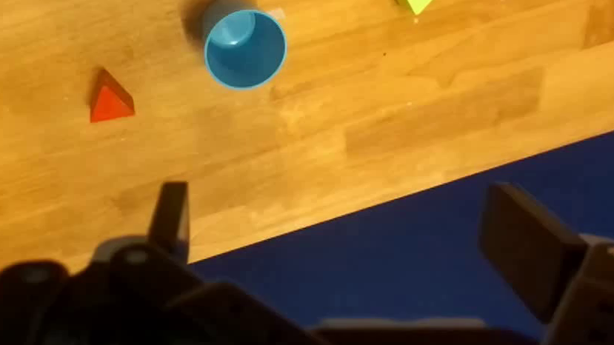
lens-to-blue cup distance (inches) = 22.4
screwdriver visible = 0
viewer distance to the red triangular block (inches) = 20.7
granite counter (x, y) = not found
